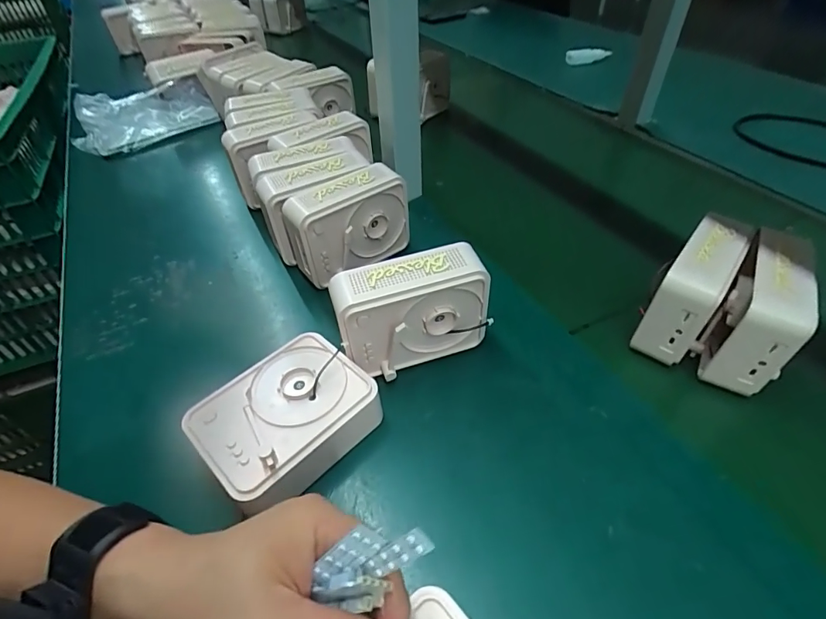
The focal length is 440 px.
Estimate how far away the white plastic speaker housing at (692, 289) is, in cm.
40.3
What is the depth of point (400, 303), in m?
0.349
